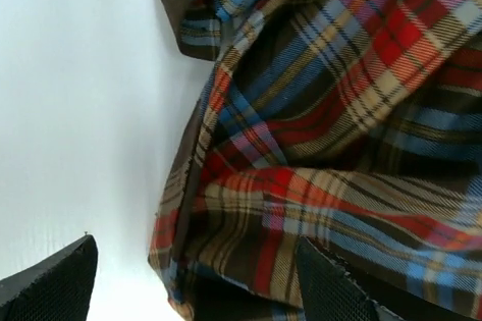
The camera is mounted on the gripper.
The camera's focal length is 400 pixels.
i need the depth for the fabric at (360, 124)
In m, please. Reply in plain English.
Close to 0.173 m.
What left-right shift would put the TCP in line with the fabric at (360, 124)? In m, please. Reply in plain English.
For the fabric at (360, 124): 0.071 m right.
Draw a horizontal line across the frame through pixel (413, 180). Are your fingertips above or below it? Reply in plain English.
In the frame, the fingertips are below pixel (413, 180).
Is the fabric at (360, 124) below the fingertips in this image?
No.
